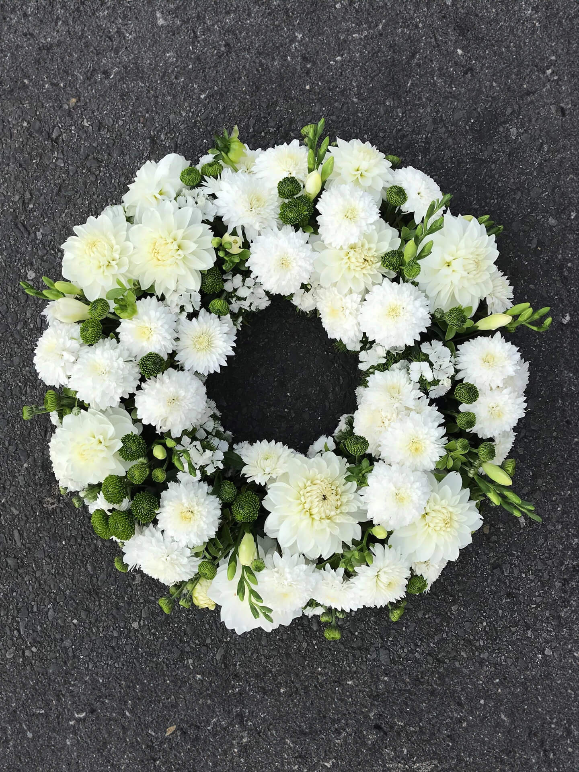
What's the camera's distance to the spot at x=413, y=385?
58.0 centimeters or so.
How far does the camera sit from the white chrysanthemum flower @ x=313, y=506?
Estimated at 55.6 centimeters.
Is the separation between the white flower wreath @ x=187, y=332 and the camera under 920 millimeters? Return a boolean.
true
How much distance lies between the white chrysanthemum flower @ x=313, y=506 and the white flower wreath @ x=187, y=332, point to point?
It's about 17.9 centimeters.
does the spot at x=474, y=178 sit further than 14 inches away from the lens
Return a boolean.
true
